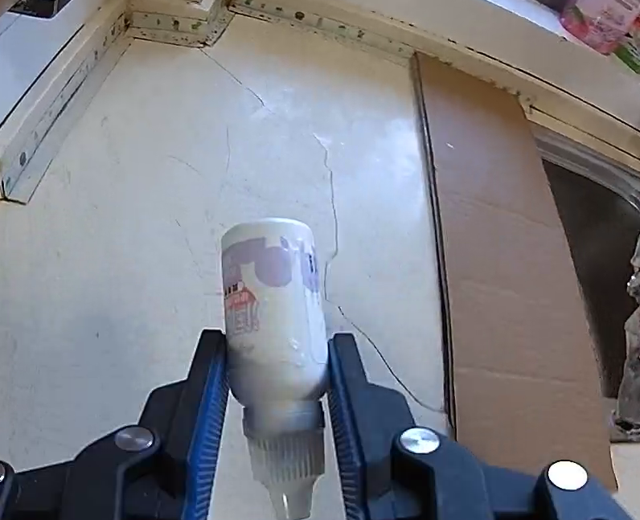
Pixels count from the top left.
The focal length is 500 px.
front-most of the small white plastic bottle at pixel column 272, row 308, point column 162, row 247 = the small white plastic bottle at pixel column 272, row 308
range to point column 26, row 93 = 14.2 inches
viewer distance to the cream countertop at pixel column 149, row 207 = 15.3 inches
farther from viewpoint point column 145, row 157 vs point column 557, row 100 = point column 557, row 100
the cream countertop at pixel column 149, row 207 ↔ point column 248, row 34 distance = 12.2 inches
